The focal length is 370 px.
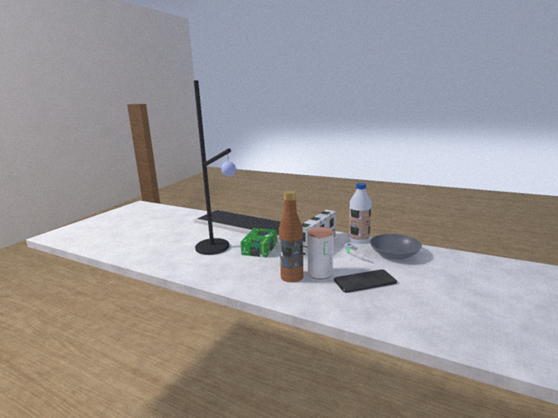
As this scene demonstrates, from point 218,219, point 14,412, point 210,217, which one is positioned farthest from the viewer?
point 14,412

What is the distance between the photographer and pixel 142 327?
2.265 meters

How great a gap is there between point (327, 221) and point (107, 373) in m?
1.533

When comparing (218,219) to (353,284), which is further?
(218,219)

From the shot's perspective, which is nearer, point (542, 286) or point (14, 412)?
point (542, 286)

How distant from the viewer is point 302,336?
7.011 feet

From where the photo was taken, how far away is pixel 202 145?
3.424 ft

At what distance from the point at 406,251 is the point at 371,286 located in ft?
0.804

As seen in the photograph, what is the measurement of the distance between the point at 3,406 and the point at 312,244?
1809 mm

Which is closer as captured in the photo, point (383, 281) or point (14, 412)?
point (383, 281)

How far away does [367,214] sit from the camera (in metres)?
1.116

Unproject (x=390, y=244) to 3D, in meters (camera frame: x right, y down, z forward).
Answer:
(0.340, 0.109, 1.109)

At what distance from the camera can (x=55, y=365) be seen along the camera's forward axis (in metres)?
1.974

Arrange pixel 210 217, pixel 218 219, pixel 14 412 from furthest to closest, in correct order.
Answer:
pixel 14 412 > pixel 218 219 > pixel 210 217

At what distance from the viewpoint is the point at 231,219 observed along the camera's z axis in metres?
1.348

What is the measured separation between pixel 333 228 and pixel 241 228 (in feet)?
1.034

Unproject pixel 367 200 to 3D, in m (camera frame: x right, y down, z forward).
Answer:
(0.270, -0.026, 1.109)

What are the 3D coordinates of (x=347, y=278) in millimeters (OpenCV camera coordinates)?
(172, 176, 925)

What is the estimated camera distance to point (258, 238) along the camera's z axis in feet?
3.597

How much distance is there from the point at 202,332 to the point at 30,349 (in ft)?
3.217

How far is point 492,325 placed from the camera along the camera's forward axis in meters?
0.739

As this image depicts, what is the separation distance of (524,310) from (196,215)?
1.109 m

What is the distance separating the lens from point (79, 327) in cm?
228.7
